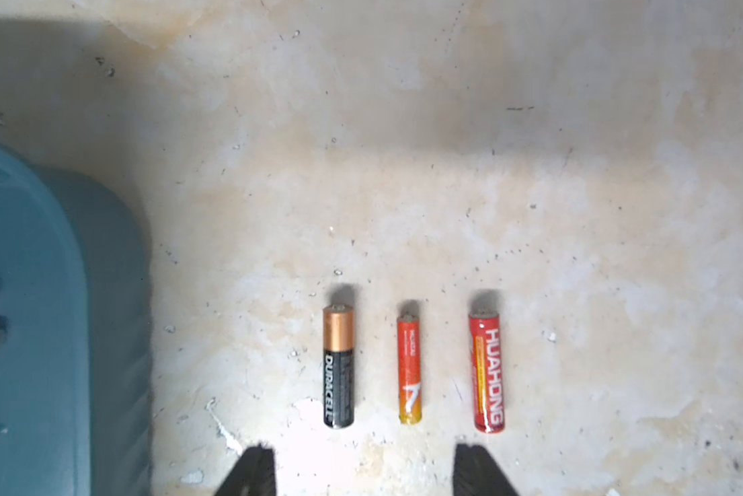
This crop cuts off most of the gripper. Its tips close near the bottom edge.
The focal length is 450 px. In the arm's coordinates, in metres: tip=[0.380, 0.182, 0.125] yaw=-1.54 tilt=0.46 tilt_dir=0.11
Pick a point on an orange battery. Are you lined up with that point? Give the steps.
Orange battery: at (409, 326)
Where the gripper would land: (363, 335)
Error right in the picture ≈ 0.020 m
Error up in the picture ≈ 0.006 m
Picture right, in the arm's axes = (cos(yaw), sin(yaw)) = (cos(-1.54), sin(-1.54)) = (0.031, -1.000)
Picture up, in the arm's axes = (-sin(yaw), cos(yaw)) = (1.000, 0.031)
Move = error right · picture right + error up · picture up = 0.020 · (0.031, -1.000) + 0.006 · (1.000, 0.031) = (0.007, -0.020) m
Goal = tip + move = (0.380, 0.182) + (0.007, -0.020) = (0.387, 0.162) m
Distance to move = √(0.007² + (-0.020)²) = 0.021 m
Lined up (within 0.02 m)? 0.021 ≥ 0.02, so no
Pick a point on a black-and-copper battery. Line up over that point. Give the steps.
Black-and-copper battery: at (337, 314)
Where the gripper would land: (363, 335)
Error right in the picture ≈ -0.011 m
Error up in the picture ≈ 0.011 m
Picture right, in the arm's axes = (cos(yaw), sin(yaw)) = (cos(-1.54), sin(-1.54)) = (0.031, -1.000)
Picture up, in the arm's axes = (-sin(yaw), cos(yaw)) = (1.000, 0.031)
Move = error right · picture right + error up · picture up = -0.011 · (0.031, -1.000) + 0.011 · (1.000, 0.031) = (0.011, 0.011) m
Goal = tip + move = (0.380, 0.182) + (0.011, 0.011) = (0.391, 0.193) m
Distance to move = √(0.011² + 0.011²) = 0.016 m
Lined up to begin with (within 0.02 m)? 0.016 < 0.02, so yes
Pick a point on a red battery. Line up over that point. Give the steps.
Red battery: at (485, 322)
Where the gripper would land: (363, 335)
Error right in the picture ≈ 0.052 m
Error up in the picture ≈ 0.008 m
Picture right, in the arm's axes = (cos(yaw), sin(yaw)) = (cos(-1.54), sin(-1.54)) = (0.031, -1.000)
Picture up, in the arm's axes = (-sin(yaw), cos(yaw)) = (1.000, 0.031)
Move = error right · picture right + error up · picture up = 0.052 · (0.031, -1.000) + 0.008 · (1.000, 0.031) = (0.010, -0.052) m
Goal = tip + move = (0.380, 0.182) + (0.010, -0.052) = (0.390, 0.130) m
Distance to move = √(0.010² + (-0.052)²) = 0.053 m
Lined up to begin with (within 0.02 m)? 0.053 ≥ 0.02, so no
